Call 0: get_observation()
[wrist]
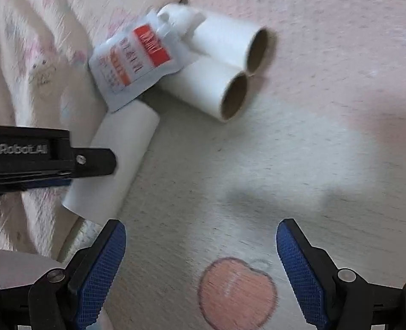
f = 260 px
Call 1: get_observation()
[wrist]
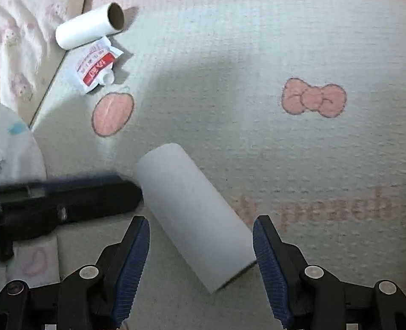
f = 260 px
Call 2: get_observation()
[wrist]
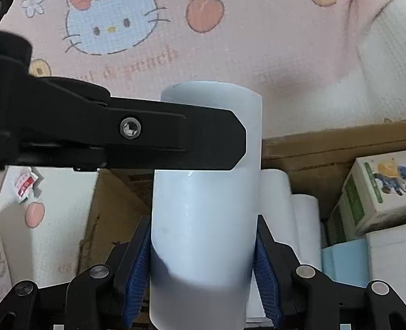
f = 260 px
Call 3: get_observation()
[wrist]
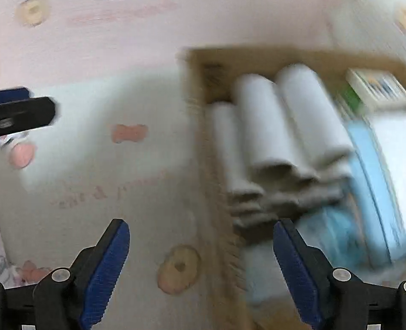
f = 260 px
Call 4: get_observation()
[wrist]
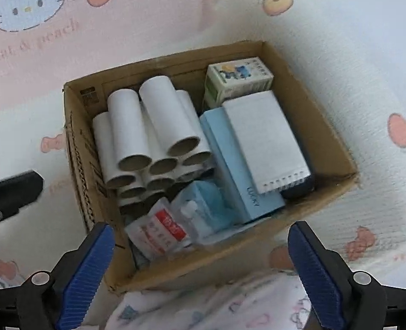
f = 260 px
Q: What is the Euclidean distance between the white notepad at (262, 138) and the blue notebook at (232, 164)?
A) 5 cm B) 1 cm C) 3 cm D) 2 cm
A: A
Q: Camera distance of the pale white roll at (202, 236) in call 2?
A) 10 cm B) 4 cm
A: A
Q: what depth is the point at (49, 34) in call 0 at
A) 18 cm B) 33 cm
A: A
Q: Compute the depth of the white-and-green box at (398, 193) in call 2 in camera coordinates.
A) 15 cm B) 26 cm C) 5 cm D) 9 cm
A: A
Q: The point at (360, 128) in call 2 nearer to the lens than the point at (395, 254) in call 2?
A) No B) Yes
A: A
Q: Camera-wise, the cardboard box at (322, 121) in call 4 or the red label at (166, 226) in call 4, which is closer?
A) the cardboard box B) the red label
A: A
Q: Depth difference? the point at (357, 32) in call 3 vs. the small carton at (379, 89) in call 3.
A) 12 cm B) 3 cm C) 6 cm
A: A
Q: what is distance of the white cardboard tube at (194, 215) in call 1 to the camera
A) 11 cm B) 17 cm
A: B
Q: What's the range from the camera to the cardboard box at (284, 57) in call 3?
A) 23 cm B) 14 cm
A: A
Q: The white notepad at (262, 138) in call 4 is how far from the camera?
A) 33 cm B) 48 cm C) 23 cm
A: A
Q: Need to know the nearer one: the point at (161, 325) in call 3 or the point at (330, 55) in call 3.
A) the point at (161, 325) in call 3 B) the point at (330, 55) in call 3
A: B
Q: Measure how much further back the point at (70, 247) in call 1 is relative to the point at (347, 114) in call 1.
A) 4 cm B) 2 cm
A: A
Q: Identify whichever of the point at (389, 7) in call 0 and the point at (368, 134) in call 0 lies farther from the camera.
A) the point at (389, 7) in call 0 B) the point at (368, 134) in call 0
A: B
